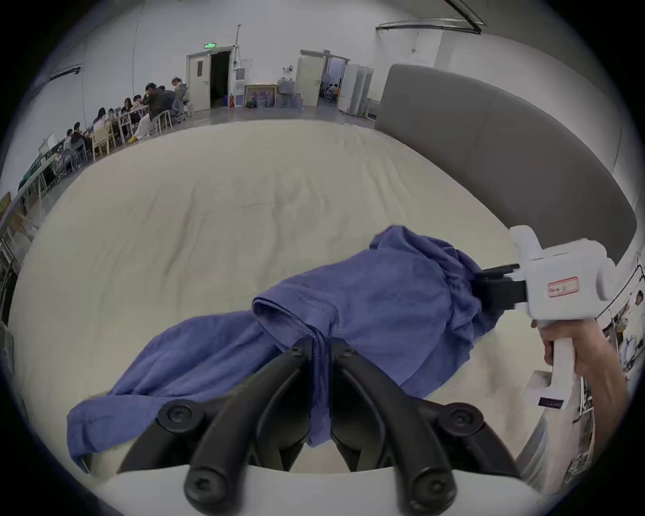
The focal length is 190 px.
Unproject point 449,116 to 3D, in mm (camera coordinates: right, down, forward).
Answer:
(575, -645, 572)

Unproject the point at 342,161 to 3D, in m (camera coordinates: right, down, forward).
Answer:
(0.058, -0.287, 0.515)

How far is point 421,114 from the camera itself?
0.714 meters

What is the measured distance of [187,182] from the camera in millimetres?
346

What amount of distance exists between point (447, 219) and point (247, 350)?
20.03 inches

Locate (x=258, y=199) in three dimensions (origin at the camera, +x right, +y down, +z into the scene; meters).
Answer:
(-0.120, -0.110, 0.333)

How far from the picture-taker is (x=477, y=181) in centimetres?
57.4

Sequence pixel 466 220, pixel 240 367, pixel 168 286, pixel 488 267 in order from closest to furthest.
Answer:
pixel 240 367
pixel 168 286
pixel 488 267
pixel 466 220

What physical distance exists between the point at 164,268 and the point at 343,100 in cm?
734.2

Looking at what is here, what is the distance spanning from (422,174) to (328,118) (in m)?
4.768

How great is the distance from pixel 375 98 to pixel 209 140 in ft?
25.734

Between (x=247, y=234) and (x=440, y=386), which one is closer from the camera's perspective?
(x=440, y=386)

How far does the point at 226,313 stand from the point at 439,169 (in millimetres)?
963

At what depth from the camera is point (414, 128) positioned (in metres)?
0.790

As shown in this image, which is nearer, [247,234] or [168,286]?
[168,286]

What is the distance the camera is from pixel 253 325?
0.552 ft

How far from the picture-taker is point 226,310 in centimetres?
19.4

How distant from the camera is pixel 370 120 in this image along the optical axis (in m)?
5.026

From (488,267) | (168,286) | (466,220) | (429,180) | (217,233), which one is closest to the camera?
(168,286)

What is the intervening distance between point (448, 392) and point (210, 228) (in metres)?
0.407

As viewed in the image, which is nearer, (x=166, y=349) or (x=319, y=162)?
(x=166, y=349)

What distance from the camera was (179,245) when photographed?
0.236 metres

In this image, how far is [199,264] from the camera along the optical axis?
22.4 cm
